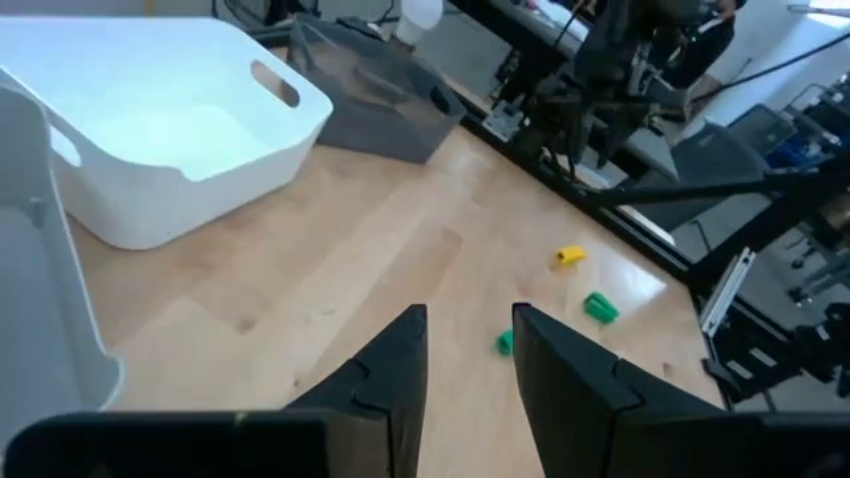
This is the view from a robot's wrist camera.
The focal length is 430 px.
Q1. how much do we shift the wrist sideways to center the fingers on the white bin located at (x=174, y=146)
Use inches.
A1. About 8.8 inches left.

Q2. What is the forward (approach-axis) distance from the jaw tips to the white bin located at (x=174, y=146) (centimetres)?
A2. Around 26.3 centimetres forward.

